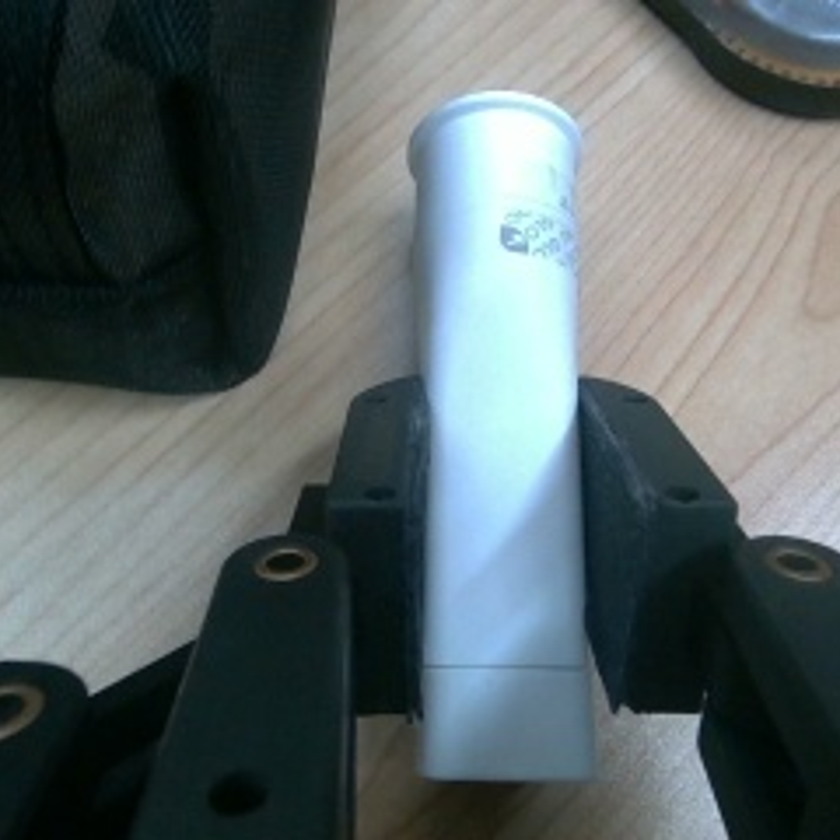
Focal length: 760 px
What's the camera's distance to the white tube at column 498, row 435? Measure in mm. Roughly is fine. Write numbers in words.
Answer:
eighty-seven millimetres
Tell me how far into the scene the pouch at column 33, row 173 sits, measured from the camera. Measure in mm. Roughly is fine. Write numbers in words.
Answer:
seventy-three millimetres
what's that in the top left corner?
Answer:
it's something made of black fabric, like a bag or pouch.
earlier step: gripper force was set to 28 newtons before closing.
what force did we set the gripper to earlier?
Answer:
28 newtons
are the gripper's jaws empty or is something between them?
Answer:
there's something between them.
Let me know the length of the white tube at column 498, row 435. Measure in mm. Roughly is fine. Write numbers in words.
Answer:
seventy-nine millimetres
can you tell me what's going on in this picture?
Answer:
a black gripper has its two jaws around a white tube-like object over a light wood surface, with a black fabric item off to one side.
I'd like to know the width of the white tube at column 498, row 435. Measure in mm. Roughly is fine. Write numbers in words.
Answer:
seventeen millimetres
